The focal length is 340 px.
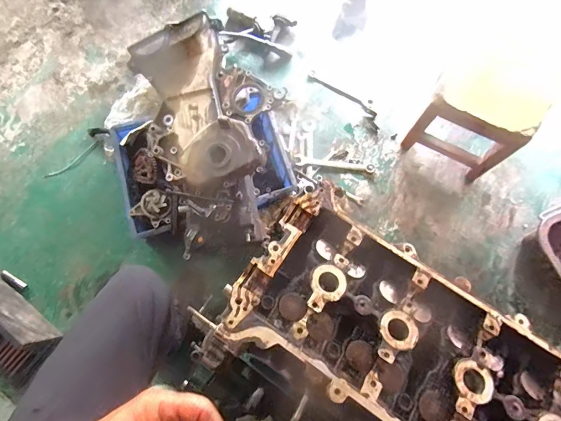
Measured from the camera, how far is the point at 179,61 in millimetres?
790

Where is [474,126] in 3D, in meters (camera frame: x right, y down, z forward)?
(0.428, -0.190, 0.829)

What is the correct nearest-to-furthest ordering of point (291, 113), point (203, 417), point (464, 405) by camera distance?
1. point (203, 417)
2. point (464, 405)
3. point (291, 113)

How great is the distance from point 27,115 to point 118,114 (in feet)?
1.01

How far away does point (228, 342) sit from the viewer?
13.71 inches

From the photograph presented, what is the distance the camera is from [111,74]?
1045mm

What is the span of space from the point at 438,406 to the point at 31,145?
1.14 meters

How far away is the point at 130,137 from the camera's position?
0.87 m

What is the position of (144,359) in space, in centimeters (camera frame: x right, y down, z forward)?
(-17.9, 19.5, 43.1)

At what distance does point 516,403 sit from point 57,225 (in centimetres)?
104.1

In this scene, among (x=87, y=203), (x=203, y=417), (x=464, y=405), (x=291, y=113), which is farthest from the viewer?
(x=291, y=113)

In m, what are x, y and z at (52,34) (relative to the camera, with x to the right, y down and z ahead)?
(-0.757, -0.586, 1.057)

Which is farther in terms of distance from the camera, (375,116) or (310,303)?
(375,116)

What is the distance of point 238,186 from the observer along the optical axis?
764mm

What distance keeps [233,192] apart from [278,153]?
0.24m

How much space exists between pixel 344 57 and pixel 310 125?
262 millimetres

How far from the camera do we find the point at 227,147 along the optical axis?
75.9cm

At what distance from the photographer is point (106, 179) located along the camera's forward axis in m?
0.93

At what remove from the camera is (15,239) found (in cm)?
92.3

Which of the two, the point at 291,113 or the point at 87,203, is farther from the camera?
the point at 291,113

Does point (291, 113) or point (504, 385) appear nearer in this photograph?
point (504, 385)

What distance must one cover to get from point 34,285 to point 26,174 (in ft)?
1.05

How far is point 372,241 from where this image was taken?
1.437 feet
